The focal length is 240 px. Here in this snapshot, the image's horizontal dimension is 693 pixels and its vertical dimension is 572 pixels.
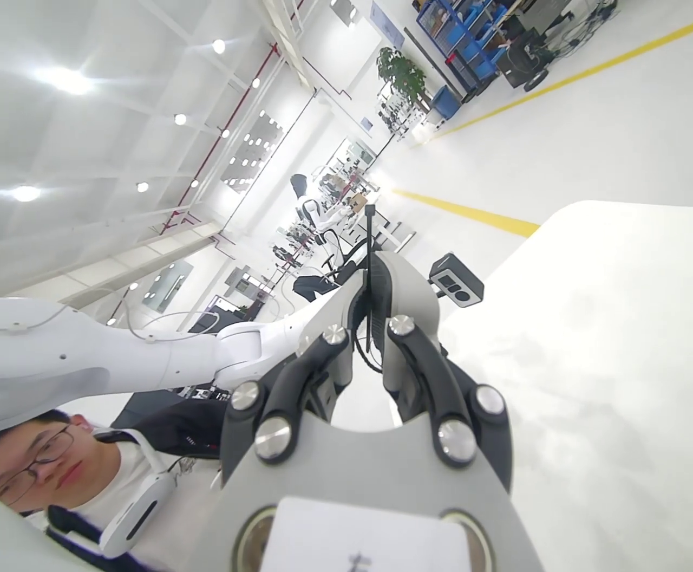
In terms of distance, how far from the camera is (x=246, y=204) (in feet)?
23.388

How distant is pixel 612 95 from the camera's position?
5.412ft

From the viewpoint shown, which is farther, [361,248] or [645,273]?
[361,248]

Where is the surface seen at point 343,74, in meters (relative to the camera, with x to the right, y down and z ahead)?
(-0.599, -4.852, 6.047)

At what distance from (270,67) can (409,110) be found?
3781mm

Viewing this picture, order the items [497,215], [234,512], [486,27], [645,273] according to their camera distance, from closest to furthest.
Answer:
[234,512] < [645,273] < [497,215] < [486,27]

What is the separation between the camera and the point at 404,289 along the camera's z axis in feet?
0.324

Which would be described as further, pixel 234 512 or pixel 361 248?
pixel 361 248

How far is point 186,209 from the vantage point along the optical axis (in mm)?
6566

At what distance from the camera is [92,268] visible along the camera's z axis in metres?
4.836

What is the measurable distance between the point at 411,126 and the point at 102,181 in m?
6.265

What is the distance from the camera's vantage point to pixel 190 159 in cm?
584.2

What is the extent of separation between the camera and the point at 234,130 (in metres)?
6.387

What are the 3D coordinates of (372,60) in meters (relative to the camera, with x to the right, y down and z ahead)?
(0.116, -4.943, 5.762)

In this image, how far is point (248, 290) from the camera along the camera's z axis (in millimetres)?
6230

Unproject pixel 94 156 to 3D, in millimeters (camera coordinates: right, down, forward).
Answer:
(-4497, -1834, 3961)

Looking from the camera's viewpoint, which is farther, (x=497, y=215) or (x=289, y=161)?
(x=289, y=161)

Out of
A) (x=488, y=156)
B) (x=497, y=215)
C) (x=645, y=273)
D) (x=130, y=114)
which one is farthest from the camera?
(x=130, y=114)

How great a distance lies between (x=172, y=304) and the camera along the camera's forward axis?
5.995 meters

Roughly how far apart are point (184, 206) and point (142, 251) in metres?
1.564

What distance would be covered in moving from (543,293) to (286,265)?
6538mm

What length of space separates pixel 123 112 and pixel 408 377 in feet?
20.402

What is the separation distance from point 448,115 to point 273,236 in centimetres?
541.7
